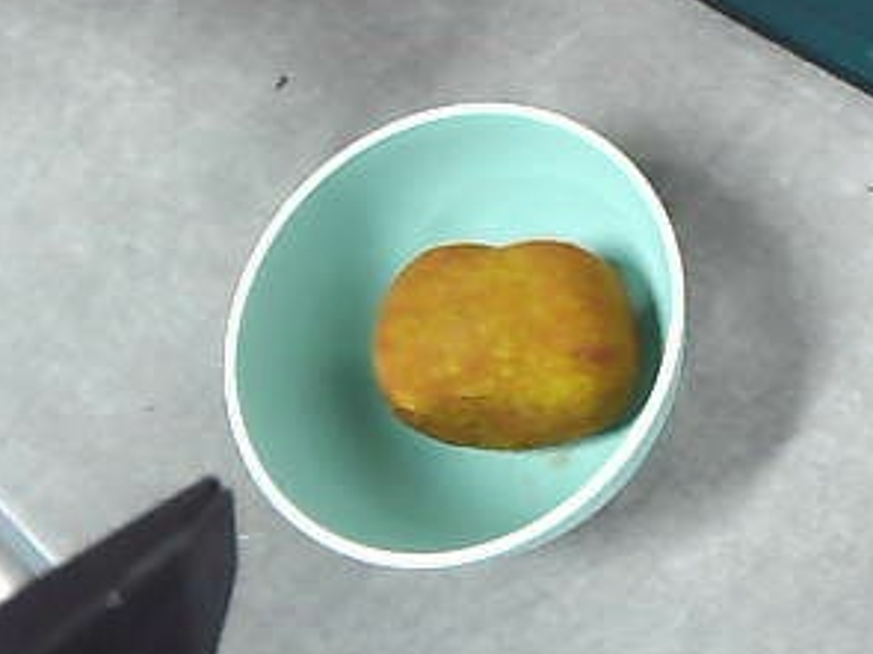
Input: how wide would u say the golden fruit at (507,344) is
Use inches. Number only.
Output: 2.7
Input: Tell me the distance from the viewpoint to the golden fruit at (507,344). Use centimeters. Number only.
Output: 33.4
